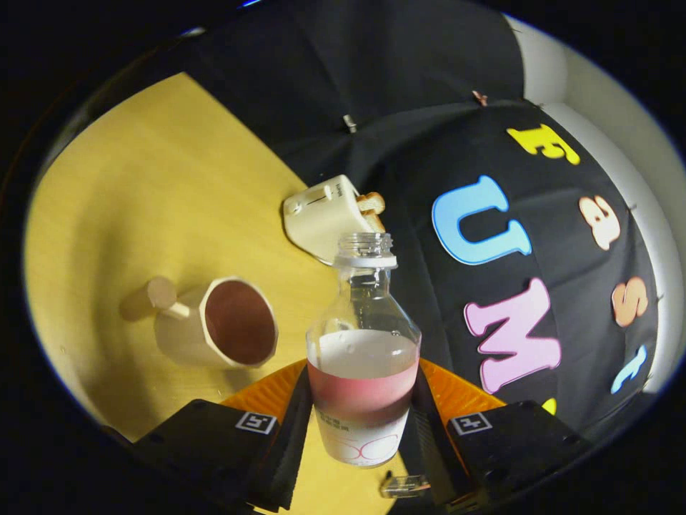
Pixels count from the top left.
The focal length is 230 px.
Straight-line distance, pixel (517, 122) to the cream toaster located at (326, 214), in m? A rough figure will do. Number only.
1.09
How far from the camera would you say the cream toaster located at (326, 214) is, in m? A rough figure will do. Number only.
0.45
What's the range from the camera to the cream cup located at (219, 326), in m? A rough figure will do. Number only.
0.20
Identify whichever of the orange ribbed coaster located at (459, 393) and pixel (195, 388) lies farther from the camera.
pixel (195, 388)
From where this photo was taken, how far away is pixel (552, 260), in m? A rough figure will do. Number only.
0.52
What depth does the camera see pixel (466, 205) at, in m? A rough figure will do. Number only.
0.68
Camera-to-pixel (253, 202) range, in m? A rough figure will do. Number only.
0.47
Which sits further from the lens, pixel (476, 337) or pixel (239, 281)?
pixel (476, 337)
